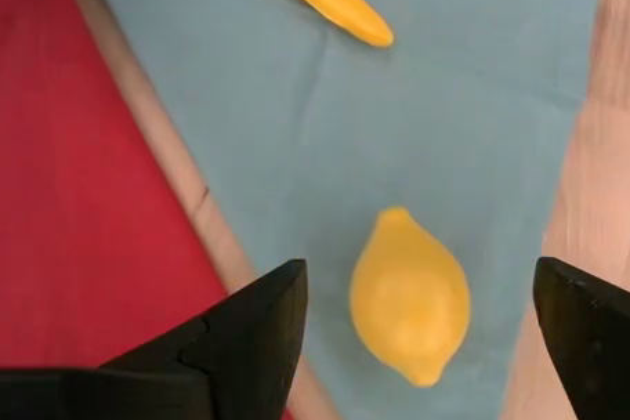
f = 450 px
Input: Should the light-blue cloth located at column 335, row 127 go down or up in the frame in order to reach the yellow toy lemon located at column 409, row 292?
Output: down
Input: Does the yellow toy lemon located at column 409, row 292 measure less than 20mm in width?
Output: No
